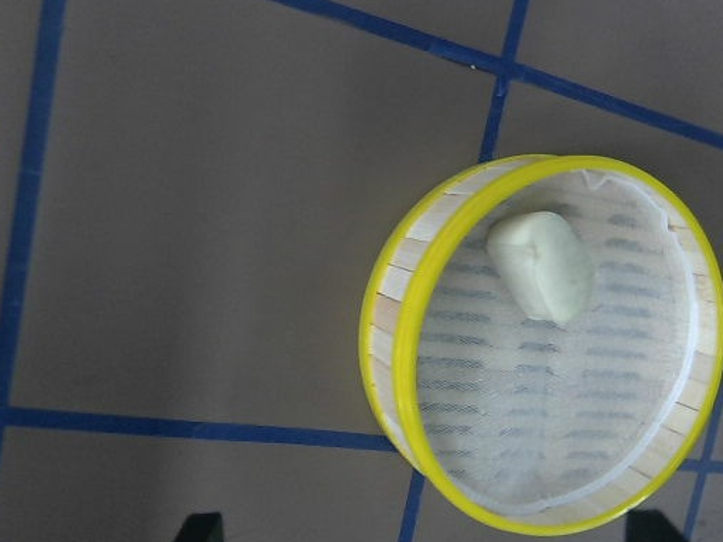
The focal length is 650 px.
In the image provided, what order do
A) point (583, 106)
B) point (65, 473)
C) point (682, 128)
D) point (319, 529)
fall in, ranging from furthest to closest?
point (682, 128) > point (583, 106) > point (319, 529) > point (65, 473)

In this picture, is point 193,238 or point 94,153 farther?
point 193,238

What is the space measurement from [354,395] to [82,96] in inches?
8.40

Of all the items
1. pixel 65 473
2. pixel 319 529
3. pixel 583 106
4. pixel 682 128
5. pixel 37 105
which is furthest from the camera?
pixel 682 128

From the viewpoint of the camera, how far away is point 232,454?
36.3 cm

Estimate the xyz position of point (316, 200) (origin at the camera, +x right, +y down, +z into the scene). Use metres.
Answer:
(-0.025, -0.039, 0.361)

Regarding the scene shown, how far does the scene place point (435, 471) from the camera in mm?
325

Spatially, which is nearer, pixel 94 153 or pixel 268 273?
pixel 94 153

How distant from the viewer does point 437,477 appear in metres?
0.325

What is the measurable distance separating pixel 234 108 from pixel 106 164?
0.069 m

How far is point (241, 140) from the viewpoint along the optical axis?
1.129ft

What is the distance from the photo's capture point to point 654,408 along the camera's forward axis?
0.406m

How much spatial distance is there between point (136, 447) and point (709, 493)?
42.1 cm

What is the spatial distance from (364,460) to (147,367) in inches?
5.45

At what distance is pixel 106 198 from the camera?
1.069ft

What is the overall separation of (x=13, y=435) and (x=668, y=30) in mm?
455

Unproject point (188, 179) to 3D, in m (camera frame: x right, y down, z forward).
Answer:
(-0.088, -0.047, 0.338)

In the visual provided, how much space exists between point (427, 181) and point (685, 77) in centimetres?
20.2

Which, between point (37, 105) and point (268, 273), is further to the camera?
point (268, 273)

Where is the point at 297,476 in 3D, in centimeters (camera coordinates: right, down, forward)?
(-3.7, 11.9, 37.8)

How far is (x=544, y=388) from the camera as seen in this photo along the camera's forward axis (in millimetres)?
394

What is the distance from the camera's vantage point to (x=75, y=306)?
327 mm

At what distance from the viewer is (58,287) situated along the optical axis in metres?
0.323
